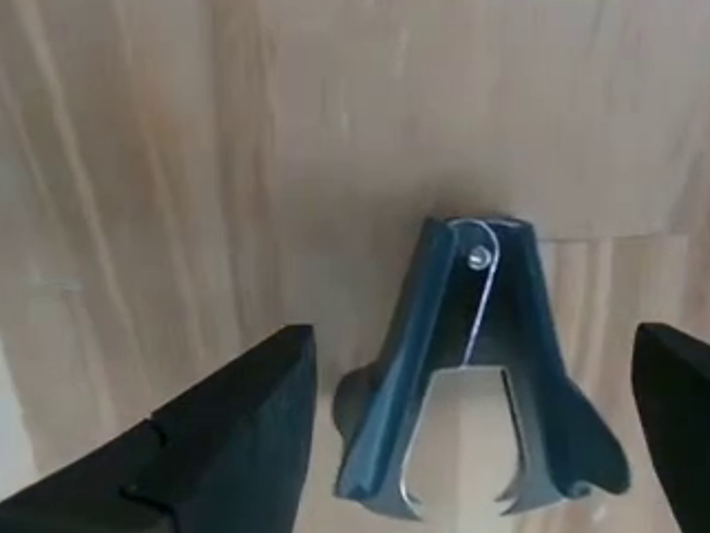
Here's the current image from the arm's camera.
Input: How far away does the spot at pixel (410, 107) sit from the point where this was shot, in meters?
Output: Somewhere near 0.13 meters.
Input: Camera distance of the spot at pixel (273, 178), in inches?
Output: It's roughly 5 inches from the lens.
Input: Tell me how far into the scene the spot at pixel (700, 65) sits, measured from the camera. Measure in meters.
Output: Roughly 0.12 meters from the viewpoint.
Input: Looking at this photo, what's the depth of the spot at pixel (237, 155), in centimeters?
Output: Approximately 13 centimeters.
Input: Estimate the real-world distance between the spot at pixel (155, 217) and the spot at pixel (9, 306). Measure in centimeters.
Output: 3 centimeters
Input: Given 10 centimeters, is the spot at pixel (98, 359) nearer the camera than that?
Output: no
